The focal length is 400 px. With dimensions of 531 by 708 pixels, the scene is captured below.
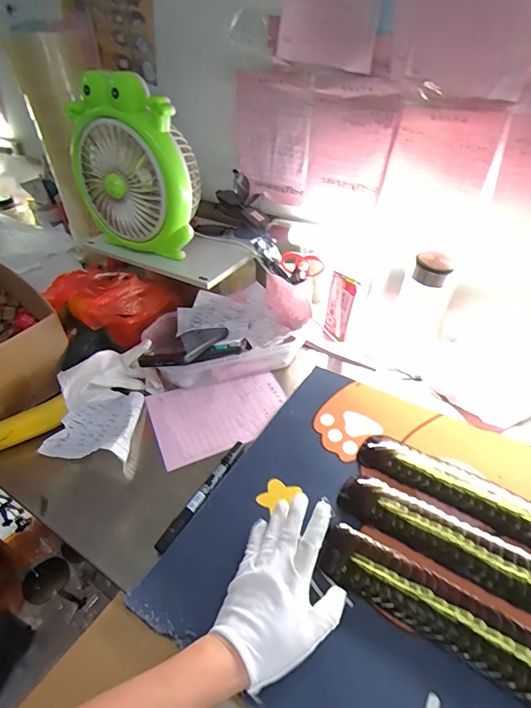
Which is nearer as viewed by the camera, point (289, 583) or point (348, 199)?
point (289, 583)

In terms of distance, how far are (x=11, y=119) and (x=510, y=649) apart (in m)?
1.385

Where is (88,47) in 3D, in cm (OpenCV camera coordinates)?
(-31.5, -54.5, 71.5)

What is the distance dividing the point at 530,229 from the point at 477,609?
0.468 metres

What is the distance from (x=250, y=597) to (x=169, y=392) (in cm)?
34.5

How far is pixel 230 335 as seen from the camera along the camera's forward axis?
2.244 ft

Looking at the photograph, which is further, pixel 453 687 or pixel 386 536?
pixel 386 536

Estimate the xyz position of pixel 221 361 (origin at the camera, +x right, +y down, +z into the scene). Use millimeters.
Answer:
(-67, 12, 616)

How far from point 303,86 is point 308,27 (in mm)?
71

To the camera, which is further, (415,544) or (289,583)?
(415,544)

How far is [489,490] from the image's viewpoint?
1.602ft

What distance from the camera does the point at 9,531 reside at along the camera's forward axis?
634mm

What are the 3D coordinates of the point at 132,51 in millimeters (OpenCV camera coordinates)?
(-233, -531, 703)

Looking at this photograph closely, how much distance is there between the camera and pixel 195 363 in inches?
23.60

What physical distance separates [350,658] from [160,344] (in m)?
0.515

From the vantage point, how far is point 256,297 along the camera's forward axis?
72.7 centimetres

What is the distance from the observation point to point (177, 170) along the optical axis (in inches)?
23.48

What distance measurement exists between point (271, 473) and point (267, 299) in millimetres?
322

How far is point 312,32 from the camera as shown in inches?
21.63

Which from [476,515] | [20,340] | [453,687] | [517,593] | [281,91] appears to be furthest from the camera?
[281,91]

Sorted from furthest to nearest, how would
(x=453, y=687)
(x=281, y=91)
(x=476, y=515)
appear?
(x=281, y=91) > (x=476, y=515) > (x=453, y=687)

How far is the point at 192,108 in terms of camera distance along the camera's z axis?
86.8 centimetres

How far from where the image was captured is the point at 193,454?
0.555 meters
